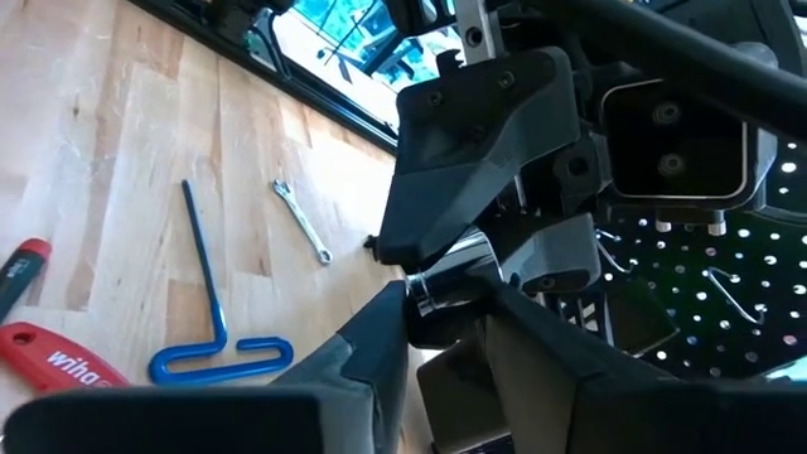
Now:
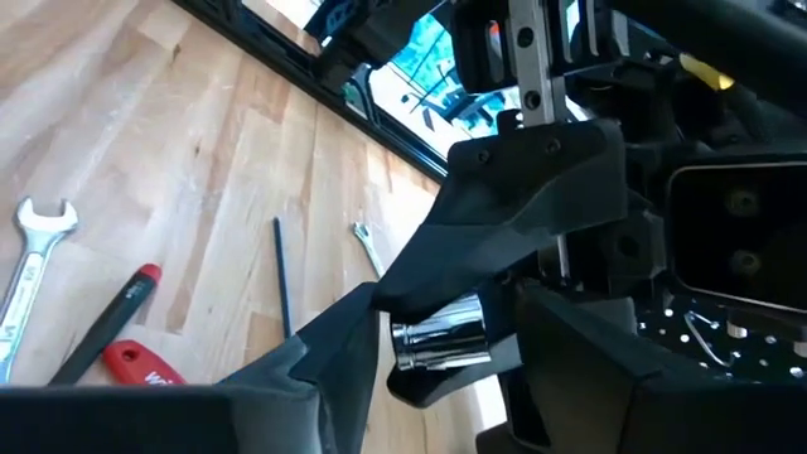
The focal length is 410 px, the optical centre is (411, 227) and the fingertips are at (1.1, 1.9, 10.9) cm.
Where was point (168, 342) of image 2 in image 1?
[70, 320]
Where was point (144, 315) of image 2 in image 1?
[36, 295]
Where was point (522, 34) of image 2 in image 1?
out of view
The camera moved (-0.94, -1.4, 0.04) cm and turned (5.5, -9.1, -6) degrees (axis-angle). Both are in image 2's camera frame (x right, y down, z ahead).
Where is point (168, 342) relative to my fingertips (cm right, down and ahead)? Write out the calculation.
Same point in image 1: (70, 320)
Lens distortion: small
Without the rotation = (70, 320) rotated by (-5.5, 9.1, 6) degrees = (154, 320)
Parallax in y = 320 - 342 = -22 px
Pixels from centre = 320 - 227 = 93 px
Depth = (focal length × move down - pixels from centre × move ahead) / parallax = (410 × (-1.4) - 93 × 0.04) / (-22) = (-574 - 3.72) / (-22) = -577.72 / (-22) = 26.3 cm
Right of the camera ≈ -15.8 cm
Down from the camera ≈ 7.5 cm
Offset = (right, down, depth) - fingertips = (-15.8, 7.5, 26.3) - (1.1, 1.9, 10.9) = (-16.9, 5.6, 15.4) cm
Is that point where the fingertips would close? no
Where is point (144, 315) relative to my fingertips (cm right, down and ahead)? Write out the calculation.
Same point in image 1: (36, 295)
Lens distortion: small
Without the rotation = (36, 295) rotated by (-5.5, 9.1, 6) degrees = (131, 293)
Parallax in y = 293 - 315 = -22 px
Pixels from centre = 293 - 227 = 66 px
Depth = (focal length × move down - pixels from centre × move ahead) / parallax = (410 × (-1.4) - 66 × 0.04) / (-22) = (-574 - 2.64) / (-22) = -576.64 / (-22) = 26.2 cm
Right of the camera ≈ -17.3 cm
Down from the camera ≈ 5.7 cm
Offset = (right, down, depth) - fingertips = (-17.3, 5.7, 26.2) - (1.1, 1.9, 10.9) = (-18.4, 3.8, 15.3) cm
Is that point where the fingertips would close? no
